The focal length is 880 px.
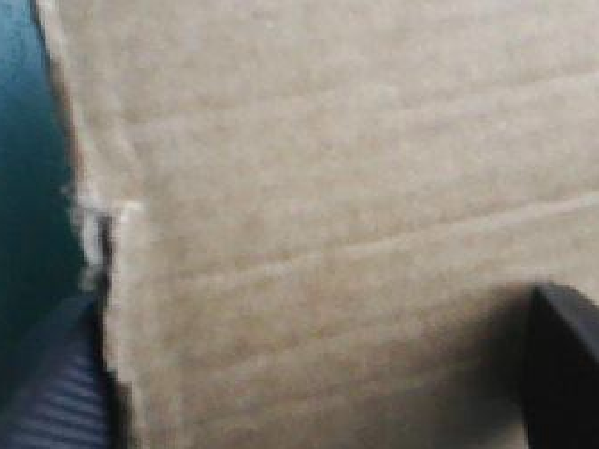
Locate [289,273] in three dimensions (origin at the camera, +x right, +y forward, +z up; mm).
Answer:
(-1, 114, -6)

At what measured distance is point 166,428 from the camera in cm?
11.6

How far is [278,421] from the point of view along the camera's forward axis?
0.120 m

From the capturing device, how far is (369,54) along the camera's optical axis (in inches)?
4.23

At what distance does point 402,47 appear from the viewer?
0.108 metres

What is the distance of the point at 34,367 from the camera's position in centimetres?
9.7

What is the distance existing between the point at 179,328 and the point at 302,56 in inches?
1.47

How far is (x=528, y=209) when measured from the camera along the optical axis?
11.9cm

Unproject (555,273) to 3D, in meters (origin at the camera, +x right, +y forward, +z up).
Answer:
(0.035, 0.123, -0.007)

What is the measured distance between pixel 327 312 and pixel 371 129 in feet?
0.081

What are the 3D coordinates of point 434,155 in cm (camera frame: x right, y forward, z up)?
(1.7, 11.3, 0.9)

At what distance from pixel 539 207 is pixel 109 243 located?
0.057 m

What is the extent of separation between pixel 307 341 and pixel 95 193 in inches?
1.33

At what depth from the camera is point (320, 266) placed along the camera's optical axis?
11.4cm

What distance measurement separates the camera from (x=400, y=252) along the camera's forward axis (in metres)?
0.116

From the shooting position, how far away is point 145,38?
100 millimetres

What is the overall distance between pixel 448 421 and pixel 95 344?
0.050m
